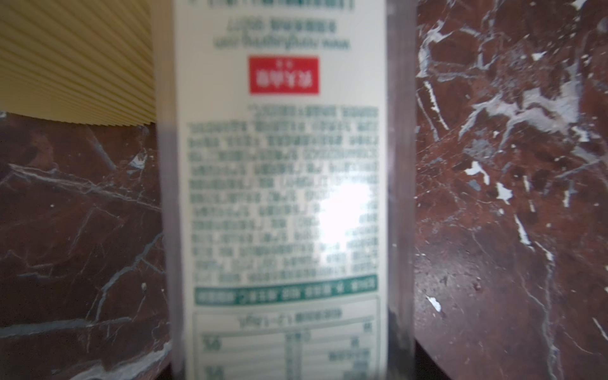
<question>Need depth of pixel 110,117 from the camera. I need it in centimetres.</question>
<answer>13.2 centimetres.</answer>
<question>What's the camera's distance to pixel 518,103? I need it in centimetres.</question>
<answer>14.7 centimetres.</answer>
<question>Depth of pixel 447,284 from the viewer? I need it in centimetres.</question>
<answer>13.9 centimetres.</answer>
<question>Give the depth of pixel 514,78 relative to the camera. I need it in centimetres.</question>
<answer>14.8 centimetres.</answer>
